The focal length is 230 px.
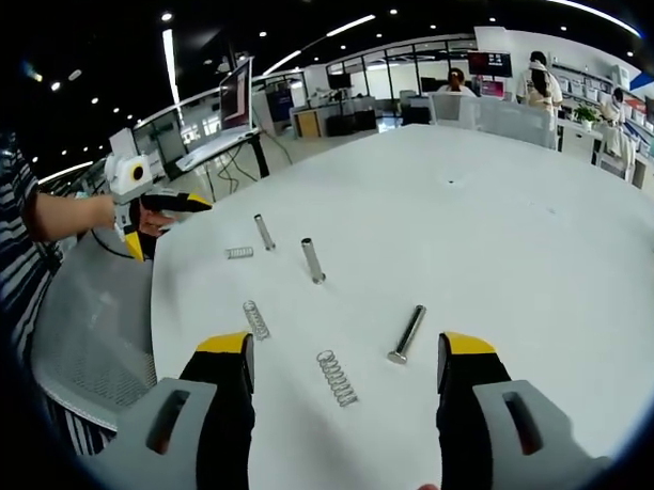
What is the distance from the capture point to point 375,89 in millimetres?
4234

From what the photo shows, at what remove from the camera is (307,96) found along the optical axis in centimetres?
466.3

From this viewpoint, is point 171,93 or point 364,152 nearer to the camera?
point 364,152

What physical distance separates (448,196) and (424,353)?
29.5cm

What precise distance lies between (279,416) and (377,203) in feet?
1.153

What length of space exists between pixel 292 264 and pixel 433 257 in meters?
0.184

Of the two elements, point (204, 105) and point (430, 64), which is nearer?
point (430, 64)

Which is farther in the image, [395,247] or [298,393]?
[395,247]

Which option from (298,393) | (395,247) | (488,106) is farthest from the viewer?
(488,106)

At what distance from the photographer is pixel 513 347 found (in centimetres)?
13.5

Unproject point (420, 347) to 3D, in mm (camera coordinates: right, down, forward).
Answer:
(81, 91, 172)

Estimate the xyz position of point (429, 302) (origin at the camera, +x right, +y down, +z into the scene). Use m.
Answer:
(0.102, 0.059, 0.207)

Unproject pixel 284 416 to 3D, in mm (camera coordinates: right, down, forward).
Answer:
(-37, 143, 146)

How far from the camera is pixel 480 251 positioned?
0.785 ft

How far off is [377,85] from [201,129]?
4.153 m

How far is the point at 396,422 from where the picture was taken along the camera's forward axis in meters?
0.125

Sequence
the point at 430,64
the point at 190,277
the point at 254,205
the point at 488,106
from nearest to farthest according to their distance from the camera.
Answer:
the point at 190,277
the point at 254,205
the point at 488,106
the point at 430,64

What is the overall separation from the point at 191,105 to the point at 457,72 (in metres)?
5.158

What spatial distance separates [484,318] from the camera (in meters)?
0.171

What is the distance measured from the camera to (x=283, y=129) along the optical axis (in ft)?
15.760

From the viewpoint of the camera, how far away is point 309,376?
17.5cm

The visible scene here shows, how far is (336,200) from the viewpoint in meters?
0.433

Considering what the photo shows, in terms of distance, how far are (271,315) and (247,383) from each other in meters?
0.171
